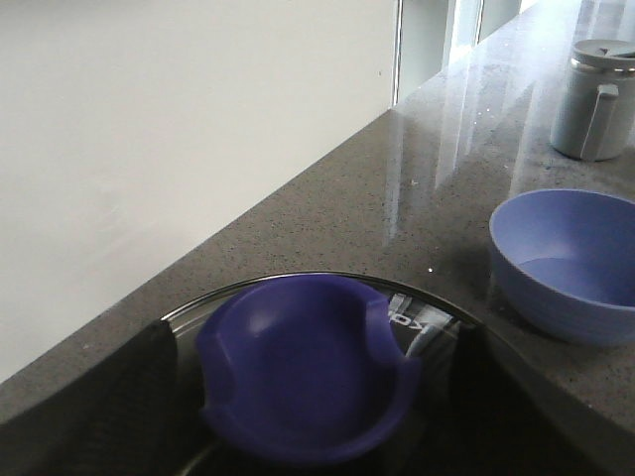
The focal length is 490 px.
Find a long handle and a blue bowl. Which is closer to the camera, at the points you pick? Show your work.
Long handle: pixel (607, 96), depth ~ 54.4 cm
Blue bowl: pixel (563, 243), depth ~ 43.7 cm
Depths: 43.7 < 54.4
Closer: blue bowl
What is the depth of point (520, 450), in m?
0.083
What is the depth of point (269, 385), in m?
0.129
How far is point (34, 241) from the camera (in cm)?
34.2
